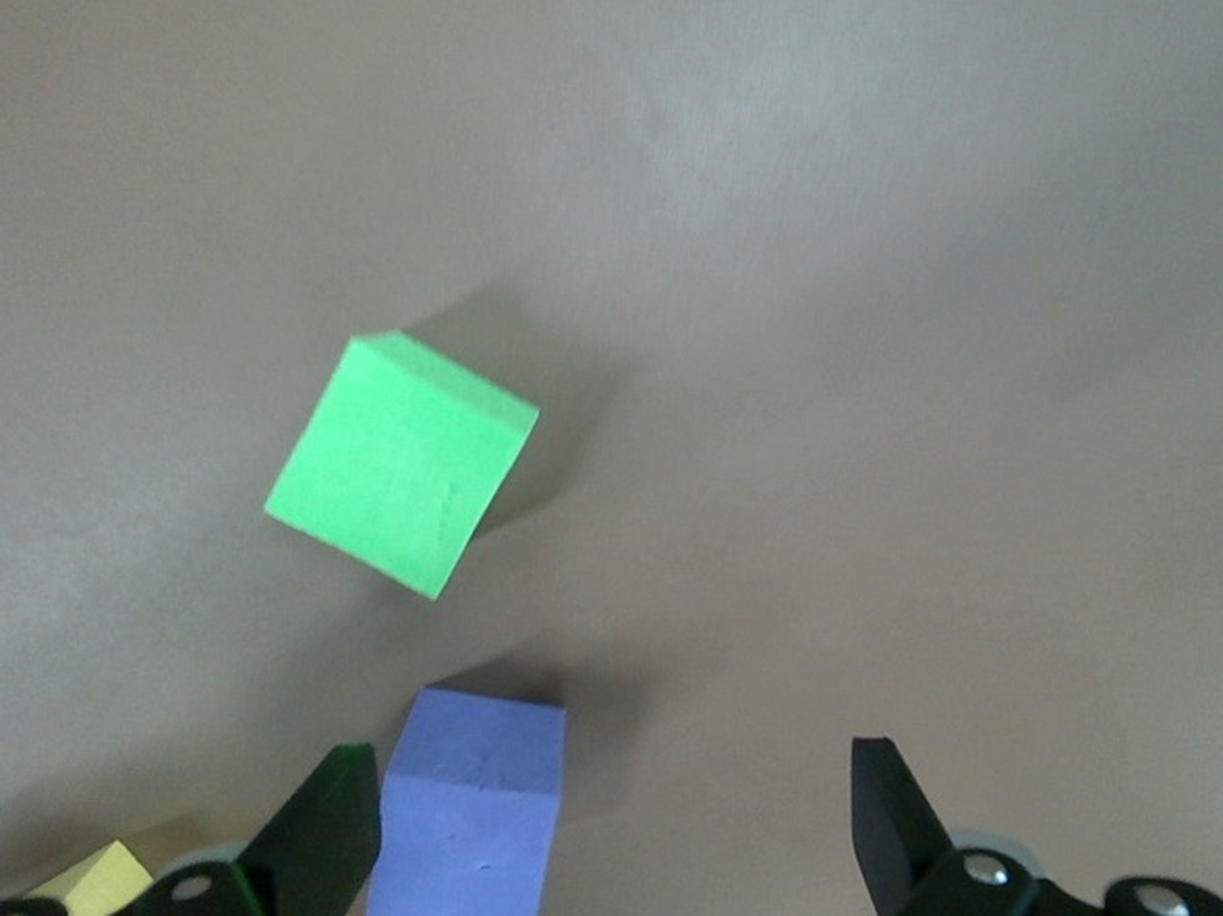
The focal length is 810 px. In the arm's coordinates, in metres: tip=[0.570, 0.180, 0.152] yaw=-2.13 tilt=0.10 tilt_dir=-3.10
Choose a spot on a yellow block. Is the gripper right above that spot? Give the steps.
Yellow block: at (108, 879)
Spot straight below the gripper: (614, 537)
Offset right in the image: about -0.204 m
Offset up in the image: about -0.131 m
Image right, in the arm's axes = (cos(yaw), sin(yaw)) = (cos(-2.13), sin(-2.13)) = (-0.531, -0.848)
Image up, in the arm's axes = (-sin(yaw), cos(yaw)) = (0.848, -0.531)
Move = offset right * image right + offset up * image up = -0.204 * (-0.531, -0.848) + (-0.131) * (0.848, -0.531) = (-0.003, 0.243) m
Target = tip + move = (0.570, 0.180) + (-0.003, 0.243) = (0.567, 0.423) m
Length of the move = sqrt((-0.003)^2 + 0.243^2) = 0.243 m
Lined up (within 0.02 m)? 0.243 >= 0.02, so no
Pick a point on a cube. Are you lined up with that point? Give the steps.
Cube: at (407, 448)
Spot straight below the gripper: (614, 537)
Offset right in the image: about -0.062 m
Offset up in the image: about 0.048 m
Image right, in the arm's axes = (cos(yaw), sin(yaw)) = (cos(-2.13), sin(-2.13)) = (-0.531, -0.848)
Image up, in the arm's axes = (-sin(yaw), cos(yaw)) = (0.848, -0.531)
Move = offset right * image right + offset up * image up = -0.062 * (-0.531, -0.848) + 0.048 * (0.848, -0.531) = (0.074, 0.027) m
Target = tip + move = (0.570, 0.180) + (0.074, 0.027) = (0.644, 0.207) m
Length of the move = sqrt(0.074^2 + 0.027^2) = 0.079 m
Lined up (within 0.02 m)? 0.079 >= 0.02, so no
